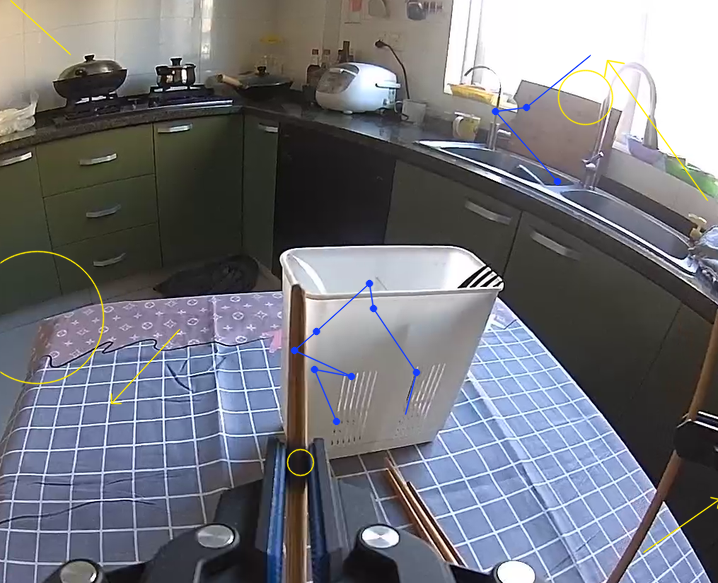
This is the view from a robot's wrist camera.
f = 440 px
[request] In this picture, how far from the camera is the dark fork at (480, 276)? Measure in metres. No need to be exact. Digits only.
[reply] 0.3
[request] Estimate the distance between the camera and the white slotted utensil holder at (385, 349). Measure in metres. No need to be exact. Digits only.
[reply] 0.3
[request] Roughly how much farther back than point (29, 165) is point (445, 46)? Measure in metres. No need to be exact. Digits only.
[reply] 0.3
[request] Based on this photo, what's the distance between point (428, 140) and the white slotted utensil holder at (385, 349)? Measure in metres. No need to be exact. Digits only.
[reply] 1.1
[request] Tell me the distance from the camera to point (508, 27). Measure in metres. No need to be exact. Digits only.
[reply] 1.4
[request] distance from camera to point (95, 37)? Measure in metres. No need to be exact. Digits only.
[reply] 1.5
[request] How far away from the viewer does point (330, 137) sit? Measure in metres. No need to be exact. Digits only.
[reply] 1.3
